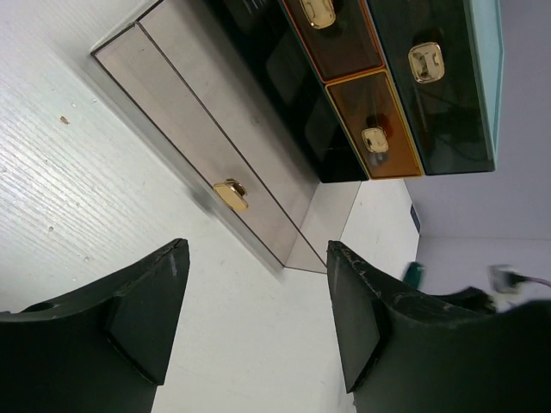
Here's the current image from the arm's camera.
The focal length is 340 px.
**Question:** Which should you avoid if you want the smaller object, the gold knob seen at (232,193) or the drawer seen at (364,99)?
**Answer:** The drawer

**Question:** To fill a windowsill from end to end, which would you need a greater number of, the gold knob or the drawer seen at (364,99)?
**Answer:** The gold knob

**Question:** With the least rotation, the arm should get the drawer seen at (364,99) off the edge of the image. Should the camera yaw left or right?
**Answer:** Left

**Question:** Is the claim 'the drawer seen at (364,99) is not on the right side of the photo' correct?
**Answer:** No

